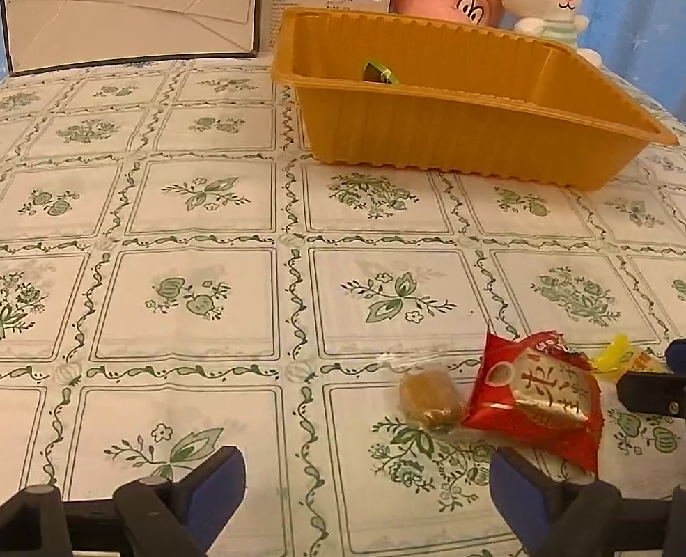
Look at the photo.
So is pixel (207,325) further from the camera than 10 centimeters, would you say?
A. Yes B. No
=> A. Yes
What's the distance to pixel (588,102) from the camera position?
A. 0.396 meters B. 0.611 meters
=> A. 0.396 meters
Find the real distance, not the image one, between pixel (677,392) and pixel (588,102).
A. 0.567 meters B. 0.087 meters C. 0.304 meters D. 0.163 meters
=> C. 0.304 meters
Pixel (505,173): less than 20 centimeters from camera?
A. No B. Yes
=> A. No
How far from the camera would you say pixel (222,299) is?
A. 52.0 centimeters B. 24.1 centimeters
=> B. 24.1 centimeters
